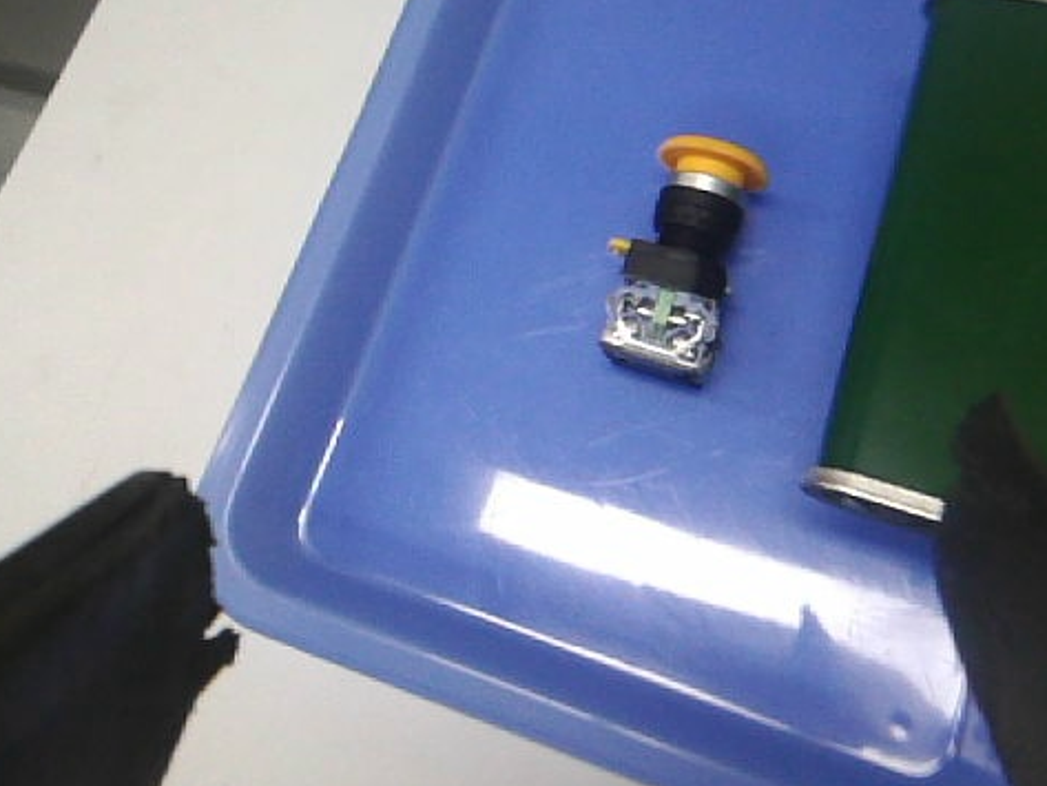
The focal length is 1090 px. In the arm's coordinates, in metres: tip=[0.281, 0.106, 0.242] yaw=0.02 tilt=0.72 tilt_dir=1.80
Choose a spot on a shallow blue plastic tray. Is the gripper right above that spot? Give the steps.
Shallow blue plastic tray: at (567, 543)
Going straight down, the gripper lands at: (679, 652)
Offset right in the image ≈ -0.035 m
Offset up in the image ≈ 0.033 m
Image right, in the arm's axes = (cos(yaw), sin(yaw)) = (cos(0.02), sin(0.02)) = (1.000, 0.020)
Image up, in the arm's axes = (-sin(yaw), cos(yaw)) = (-0.020, 1.000)
Move = offset right · image right + offset up · image up = -0.035 · (1.000, 0.020) + 0.033 · (-0.020, 1.000) = (-0.036, 0.032) m
Target = tip + move = (0.281, 0.106) + (-0.036, 0.032) = (0.245, 0.138) m
Distance to move = √((-0.036)² + 0.032²) = 0.048 m
Lined up (within 0.02 m)? 0.048 ≥ 0.02, so no
